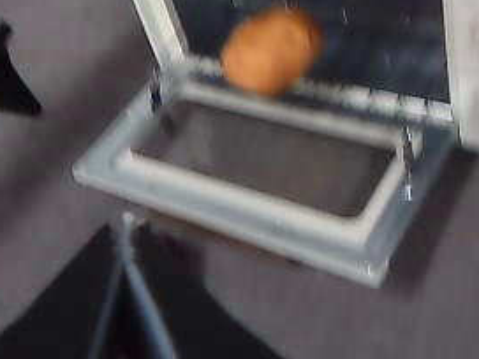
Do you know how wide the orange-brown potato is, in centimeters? 8.4
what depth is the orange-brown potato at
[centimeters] 62.9
